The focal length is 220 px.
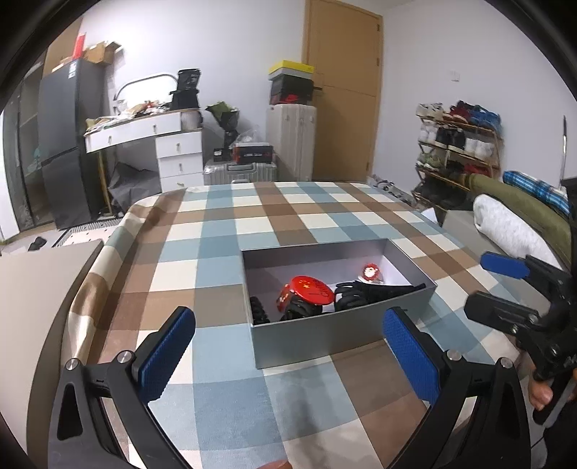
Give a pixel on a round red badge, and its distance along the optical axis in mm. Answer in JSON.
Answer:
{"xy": [312, 290], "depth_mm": 194}

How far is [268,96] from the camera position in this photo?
1.636 meters

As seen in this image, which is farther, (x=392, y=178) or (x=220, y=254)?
(x=392, y=178)

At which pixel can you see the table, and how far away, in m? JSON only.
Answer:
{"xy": [223, 231], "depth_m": 0.382}

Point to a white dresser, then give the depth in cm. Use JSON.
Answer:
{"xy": [169, 144], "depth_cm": 128.1}

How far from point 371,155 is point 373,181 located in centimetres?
39.3

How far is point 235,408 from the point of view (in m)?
0.140

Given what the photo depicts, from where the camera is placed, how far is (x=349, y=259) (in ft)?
0.857

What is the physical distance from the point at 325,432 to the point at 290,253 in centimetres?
17.8

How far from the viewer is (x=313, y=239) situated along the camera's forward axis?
14.83 inches

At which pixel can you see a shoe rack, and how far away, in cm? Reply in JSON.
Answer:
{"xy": [458, 148], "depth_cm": 100.8}

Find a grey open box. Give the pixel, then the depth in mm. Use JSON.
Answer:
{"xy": [324, 336], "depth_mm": 168}

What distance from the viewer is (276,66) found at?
1325mm

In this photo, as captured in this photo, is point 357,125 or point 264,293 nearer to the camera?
point 264,293

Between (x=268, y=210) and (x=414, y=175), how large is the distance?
6.089ft

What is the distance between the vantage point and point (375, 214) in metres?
0.494

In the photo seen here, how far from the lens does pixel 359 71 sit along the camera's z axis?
1681 millimetres

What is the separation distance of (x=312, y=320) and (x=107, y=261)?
0.915 feet

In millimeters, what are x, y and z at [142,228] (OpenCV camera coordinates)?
(-273, -34, 350)

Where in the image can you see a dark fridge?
(68, 137)

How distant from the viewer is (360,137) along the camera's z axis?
2104 mm

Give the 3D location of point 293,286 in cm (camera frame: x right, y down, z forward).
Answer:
(0.4, 3.5, 19.4)

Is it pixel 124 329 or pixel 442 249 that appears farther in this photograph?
pixel 442 249
